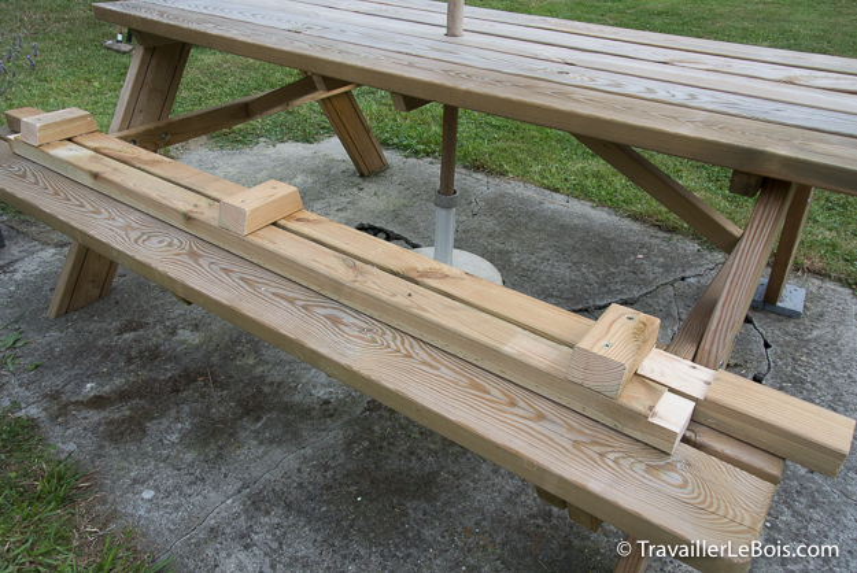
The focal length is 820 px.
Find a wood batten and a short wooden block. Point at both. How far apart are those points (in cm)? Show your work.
Wood batten: at (226, 115), depth ≈ 218.5 cm
Short wooden block: at (613, 350), depth ≈ 105.1 cm
Difference in the image plane ≈ 94.4 cm
Depth difference = 218.5 − 105.1 = 113.4 cm
Total distance = √(difference in the image plane² + depth difference²) = √(94.4² + 113.4²) = 147.5 cm
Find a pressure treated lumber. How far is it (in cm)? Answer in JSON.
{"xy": [469, 292], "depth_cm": 122.8}
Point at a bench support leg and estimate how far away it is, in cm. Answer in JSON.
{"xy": [128, 114], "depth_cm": 203.7}
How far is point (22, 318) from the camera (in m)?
1.911
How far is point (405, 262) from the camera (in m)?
1.307
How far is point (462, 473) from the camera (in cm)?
155.2
